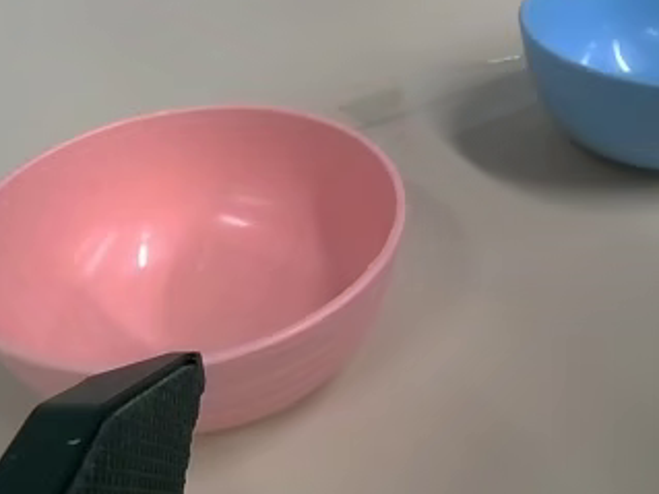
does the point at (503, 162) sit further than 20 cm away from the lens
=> yes
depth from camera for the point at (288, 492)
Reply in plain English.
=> Looks like 23 cm.
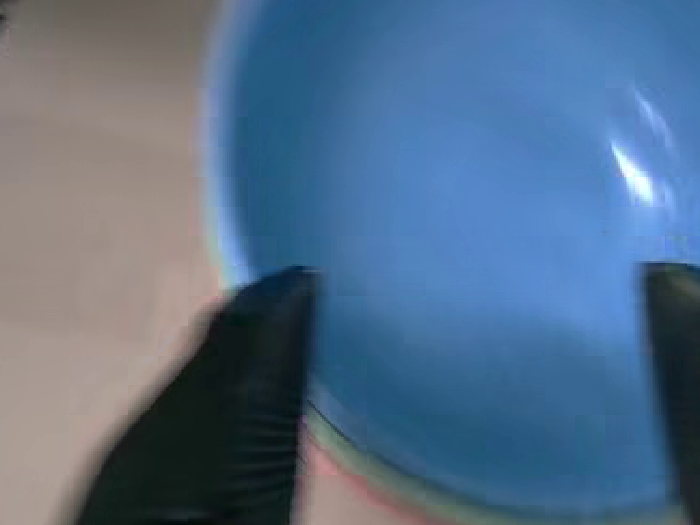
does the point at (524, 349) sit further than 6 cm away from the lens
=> yes
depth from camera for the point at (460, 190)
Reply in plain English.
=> Looks like 17 cm.
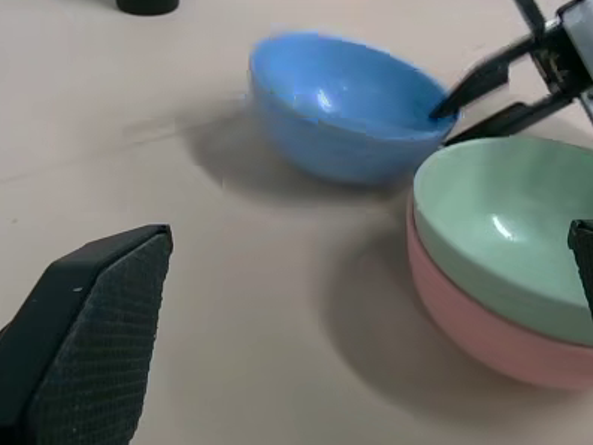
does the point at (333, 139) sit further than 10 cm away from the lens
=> yes
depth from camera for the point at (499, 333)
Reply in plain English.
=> Looks like 22 cm.
